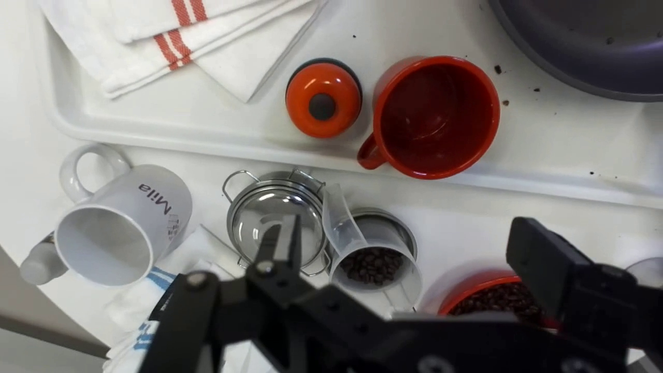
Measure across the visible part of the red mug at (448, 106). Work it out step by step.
True size ≈ 9.1 cm
Endpoints: (390, 165), (483, 72)
Apparent size = √((483 − 390)² + (165 − 72)²) = 132 px
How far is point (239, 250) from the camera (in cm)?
38.2
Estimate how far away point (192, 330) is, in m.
0.087
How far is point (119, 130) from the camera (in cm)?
35.6
